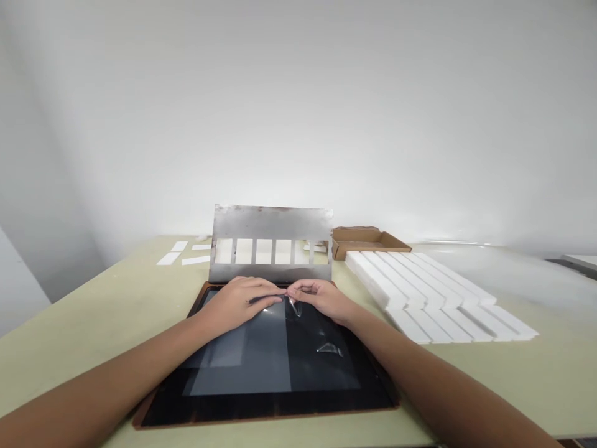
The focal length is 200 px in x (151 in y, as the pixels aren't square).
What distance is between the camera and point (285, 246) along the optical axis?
1.556 feet

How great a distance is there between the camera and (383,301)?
43.7cm

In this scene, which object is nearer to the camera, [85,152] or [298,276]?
[298,276]

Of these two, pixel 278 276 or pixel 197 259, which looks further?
pixel 197 259

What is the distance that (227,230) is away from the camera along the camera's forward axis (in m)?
0.453

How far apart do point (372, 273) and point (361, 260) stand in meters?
0.068

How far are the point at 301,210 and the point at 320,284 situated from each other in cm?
22.3

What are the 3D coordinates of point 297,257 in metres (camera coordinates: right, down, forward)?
(-0.002, 0.107, 0.476)

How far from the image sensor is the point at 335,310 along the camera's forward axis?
331mm

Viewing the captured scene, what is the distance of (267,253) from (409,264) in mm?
402

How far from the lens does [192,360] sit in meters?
0.276

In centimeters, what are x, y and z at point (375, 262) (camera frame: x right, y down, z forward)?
(21.1, 14.3, 56.0)

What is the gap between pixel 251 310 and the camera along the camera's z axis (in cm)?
32.0

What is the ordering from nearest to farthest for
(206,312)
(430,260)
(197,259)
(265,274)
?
(206,312) → (265,274) → (197,259) → (430,260)

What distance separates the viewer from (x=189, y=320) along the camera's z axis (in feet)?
0.922

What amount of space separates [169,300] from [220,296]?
161 millimetres

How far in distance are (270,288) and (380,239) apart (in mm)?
609

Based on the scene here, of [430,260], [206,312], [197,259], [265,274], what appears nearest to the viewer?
[206,312]

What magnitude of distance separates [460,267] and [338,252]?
455 millimetres

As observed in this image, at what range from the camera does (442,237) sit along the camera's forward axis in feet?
2.860

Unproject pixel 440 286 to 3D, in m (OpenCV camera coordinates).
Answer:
(0.328, 0.194, 0.480)

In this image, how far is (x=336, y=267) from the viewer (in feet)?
1.974
